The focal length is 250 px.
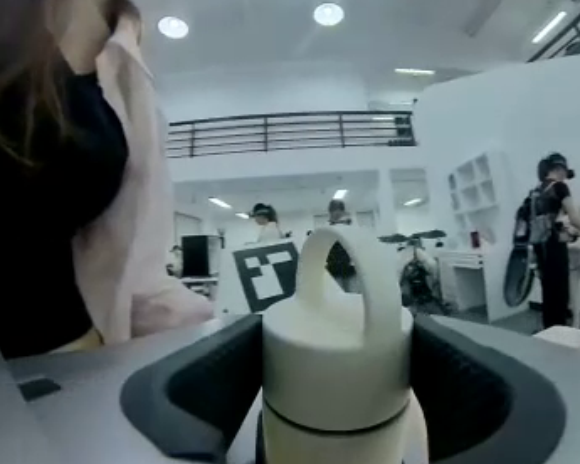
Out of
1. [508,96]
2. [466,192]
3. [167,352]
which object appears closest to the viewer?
[167,352]

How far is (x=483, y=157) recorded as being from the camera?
223.2 cm

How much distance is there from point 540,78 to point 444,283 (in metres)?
2.555

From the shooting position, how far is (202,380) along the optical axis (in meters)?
0.077

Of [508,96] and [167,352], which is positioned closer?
[167,352]

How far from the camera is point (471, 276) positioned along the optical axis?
8.157 feet

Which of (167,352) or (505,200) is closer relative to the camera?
(167,352)

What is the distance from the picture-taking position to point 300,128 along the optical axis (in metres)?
4.304

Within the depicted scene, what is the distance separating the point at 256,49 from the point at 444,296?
5002 mm

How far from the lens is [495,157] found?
6.784ft

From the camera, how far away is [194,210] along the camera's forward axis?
5.054m

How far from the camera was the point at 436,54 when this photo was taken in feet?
11.976

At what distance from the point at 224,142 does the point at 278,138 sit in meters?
0.988

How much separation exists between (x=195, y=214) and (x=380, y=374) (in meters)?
5.341

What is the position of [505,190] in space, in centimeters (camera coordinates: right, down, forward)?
(221.7, -36.3, 203.4)

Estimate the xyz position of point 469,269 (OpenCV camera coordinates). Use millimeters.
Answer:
(2039, 507, 2496)

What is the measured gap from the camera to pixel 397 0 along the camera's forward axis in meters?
2.798

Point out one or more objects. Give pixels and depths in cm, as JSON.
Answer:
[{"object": "lid", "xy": [333, 362], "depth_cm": 8.3}]
